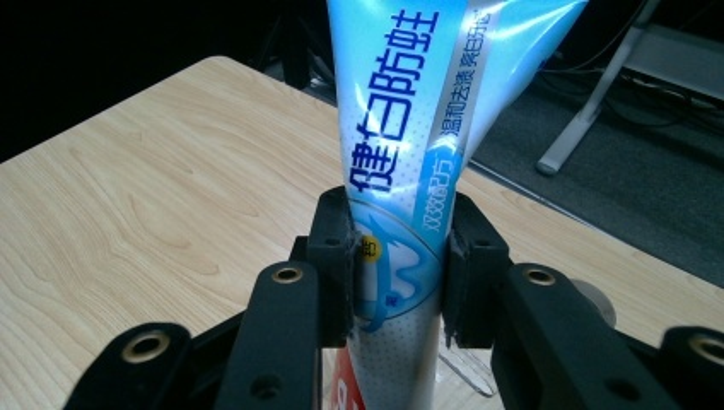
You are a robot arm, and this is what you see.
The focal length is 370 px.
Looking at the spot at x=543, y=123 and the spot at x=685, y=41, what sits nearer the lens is the spot at x=685, y=41.
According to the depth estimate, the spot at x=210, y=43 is 109.8 cm from the camera.
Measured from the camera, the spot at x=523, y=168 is 128.3 cm away.
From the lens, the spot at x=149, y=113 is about 45.0 cm away.
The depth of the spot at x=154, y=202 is 36.0 cm.
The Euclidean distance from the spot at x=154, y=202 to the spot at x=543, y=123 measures 143.8 cm.
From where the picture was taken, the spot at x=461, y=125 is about 8.2 cm away.
